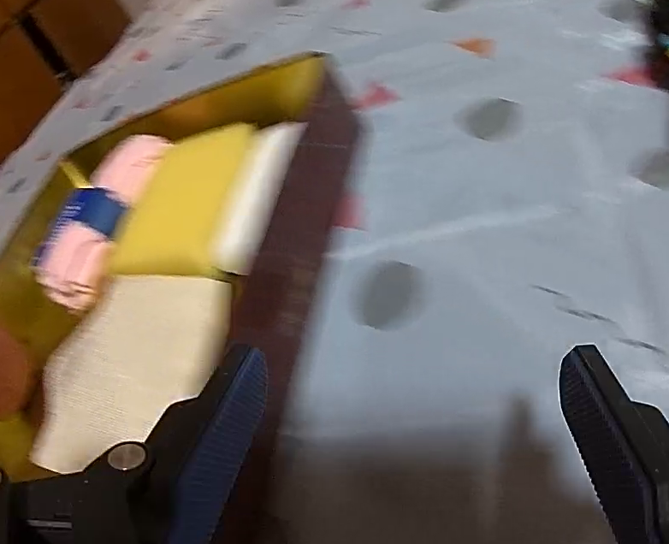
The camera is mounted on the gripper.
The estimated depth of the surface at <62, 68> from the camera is 1199 mm.
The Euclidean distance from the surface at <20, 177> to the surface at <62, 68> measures 763 mm.
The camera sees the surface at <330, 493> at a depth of 183 mm.
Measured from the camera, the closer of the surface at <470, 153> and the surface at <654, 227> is the surface at <654, 227>.
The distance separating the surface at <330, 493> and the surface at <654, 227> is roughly 164 mm.
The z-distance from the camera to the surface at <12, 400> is 290 mm.
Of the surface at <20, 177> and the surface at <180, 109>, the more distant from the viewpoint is the surface at <20, 177>.
